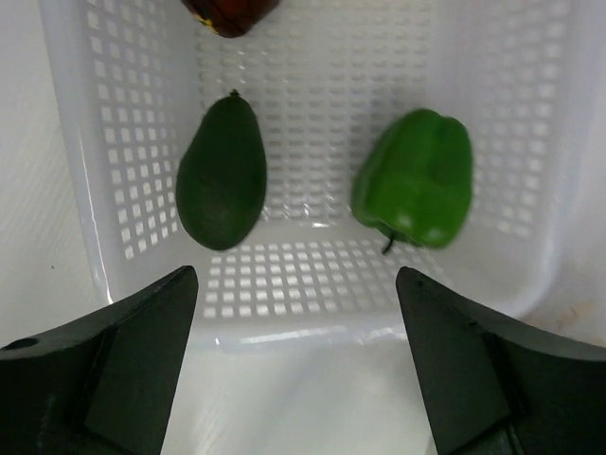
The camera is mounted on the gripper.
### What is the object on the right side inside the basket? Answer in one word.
Pepper

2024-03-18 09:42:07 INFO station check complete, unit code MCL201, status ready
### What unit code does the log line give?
The unit code in the log line is MCL201.

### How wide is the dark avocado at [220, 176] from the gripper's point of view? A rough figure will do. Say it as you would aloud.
fifty-five millimetres

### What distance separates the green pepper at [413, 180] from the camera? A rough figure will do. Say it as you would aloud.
two hundred twenty-nine millimetres

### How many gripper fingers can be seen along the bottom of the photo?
Two fingers

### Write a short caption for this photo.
Gripper above produce in a white basket

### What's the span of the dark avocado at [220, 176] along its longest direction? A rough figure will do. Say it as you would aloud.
one hundred four millimetres

